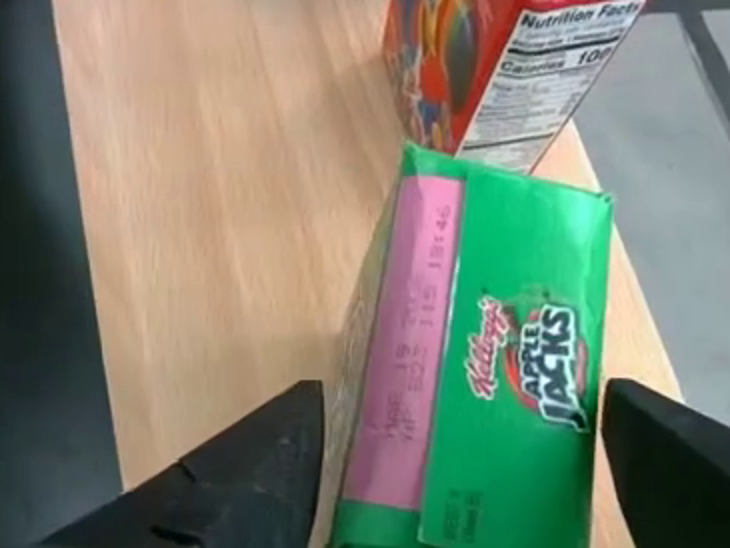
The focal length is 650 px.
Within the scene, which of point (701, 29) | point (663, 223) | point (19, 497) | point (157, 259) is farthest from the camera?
point (701, 29)

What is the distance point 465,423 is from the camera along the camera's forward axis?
0.095 meters

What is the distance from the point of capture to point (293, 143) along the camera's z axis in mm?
255

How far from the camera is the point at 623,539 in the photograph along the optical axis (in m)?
0.212

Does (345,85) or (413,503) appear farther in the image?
(345,85)

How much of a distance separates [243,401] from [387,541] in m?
0.134

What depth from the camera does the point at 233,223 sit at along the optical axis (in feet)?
0.788

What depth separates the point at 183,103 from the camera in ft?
0.839

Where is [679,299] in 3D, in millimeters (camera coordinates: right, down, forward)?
(666, 52, 1323)

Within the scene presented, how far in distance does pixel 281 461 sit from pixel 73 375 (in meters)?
0.312

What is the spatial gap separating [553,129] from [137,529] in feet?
0.623

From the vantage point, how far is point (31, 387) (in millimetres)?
351

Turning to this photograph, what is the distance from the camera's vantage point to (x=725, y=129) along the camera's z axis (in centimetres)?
150.8

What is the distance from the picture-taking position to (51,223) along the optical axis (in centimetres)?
38.7

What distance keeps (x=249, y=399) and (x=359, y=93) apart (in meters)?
0.130

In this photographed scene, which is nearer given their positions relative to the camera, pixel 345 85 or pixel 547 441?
pixel 547 441

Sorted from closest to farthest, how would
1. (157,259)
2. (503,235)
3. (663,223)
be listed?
(503,235) < (157,259) < (663,223)

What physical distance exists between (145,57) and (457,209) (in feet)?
0.646

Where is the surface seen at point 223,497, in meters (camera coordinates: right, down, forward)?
(-0.014, 0.023, 0.067)

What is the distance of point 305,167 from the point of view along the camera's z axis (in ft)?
0.826

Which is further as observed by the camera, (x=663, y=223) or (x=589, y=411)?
(x=663, y=223)

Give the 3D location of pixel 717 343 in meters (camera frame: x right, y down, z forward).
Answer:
(0.737, 0.143, 1.294)

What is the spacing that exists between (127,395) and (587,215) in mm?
162
